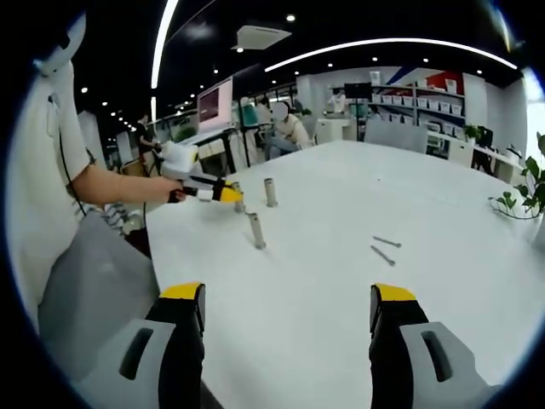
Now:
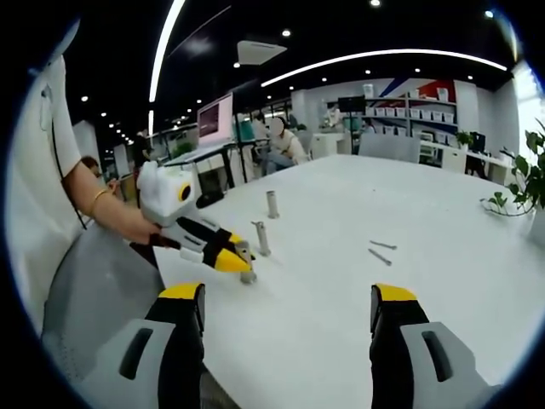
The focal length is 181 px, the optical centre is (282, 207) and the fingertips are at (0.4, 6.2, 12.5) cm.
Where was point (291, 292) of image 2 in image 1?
[287, 290]
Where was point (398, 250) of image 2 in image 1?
[403, 248]
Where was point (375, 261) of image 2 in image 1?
[378, 260]
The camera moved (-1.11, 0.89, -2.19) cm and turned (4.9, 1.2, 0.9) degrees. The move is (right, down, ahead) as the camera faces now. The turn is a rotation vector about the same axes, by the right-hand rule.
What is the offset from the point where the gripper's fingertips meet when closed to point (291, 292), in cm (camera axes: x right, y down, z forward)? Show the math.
Match in image 1: (287, 290)
Lens distortion: small
Corrected for the turn = (287, 290) rotated by (-4.9, -1.2, -0.9) degrees = (285, 309)
Parallax in y = 309 − 292 = 17 px
Pixels from centre = 309 − 207 = 102 px
Depth = (focal length × move down − pixels from centre × move ahead) ÷ parallax = (181 × 0.89 − 102 × (-2.19)) ÷ 17 = (161.09 − (-223.38)) ÷ 17 = 384.47 ÷ 17 = 22.6 cm
Right of the camera ≈ 1.3 cm
Down from the camera ≈ 11.5 cm
Offset = (right, down, depth) − fingertips = (1.3, 11.5, 22.6) − (0.4, 6.2, 12.5) = (0.9, 5.3, 10.1) cm
Between the fingers? no
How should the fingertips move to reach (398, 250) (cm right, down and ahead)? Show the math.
Match in image 1: (403, 248)
Lens distortion: too large to triangulate
Estimated depth ≈ 26.3 cm
Right of the camera ≈ 20.4 cm
Down from the camera ≈ 7.6 cm
Offset = (right, down, depth) − fingertips = (20.4, 7.6, 26.3) − (0.4, 6.2, 12.5) = (20.0, 1.4, 13.8) cm
Between the fingers? no
